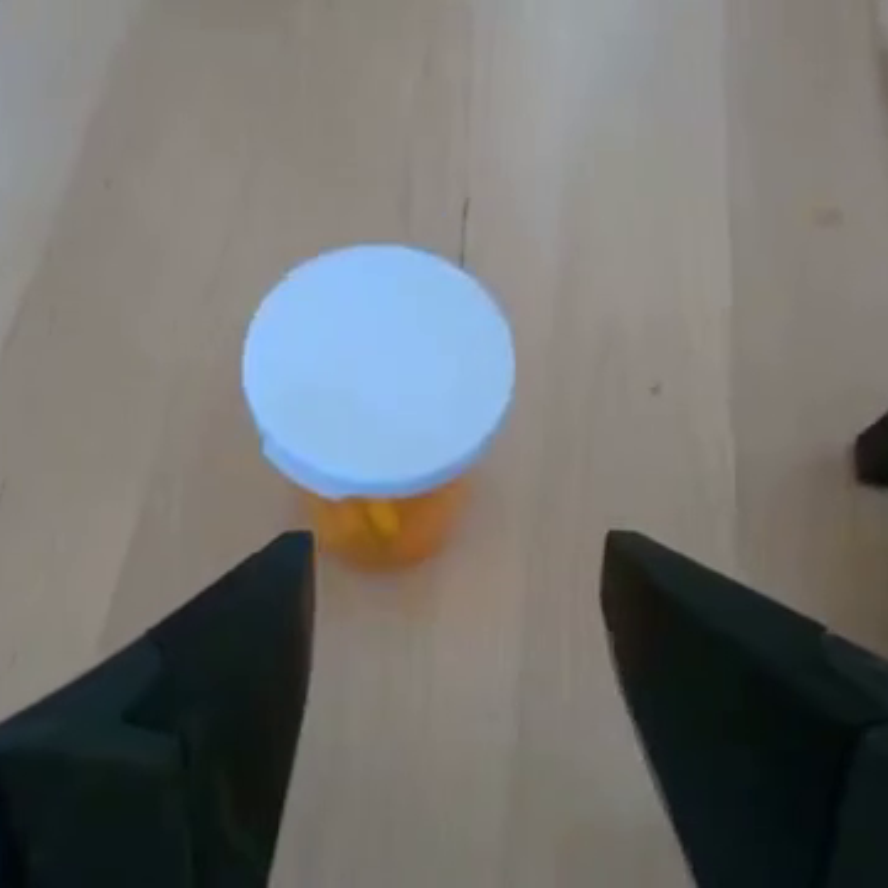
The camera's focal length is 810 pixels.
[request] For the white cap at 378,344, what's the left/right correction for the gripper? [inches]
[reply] left 0.5
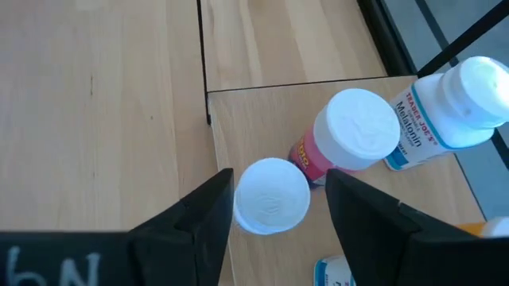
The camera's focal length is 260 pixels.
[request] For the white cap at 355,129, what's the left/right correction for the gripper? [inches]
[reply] right 1.4
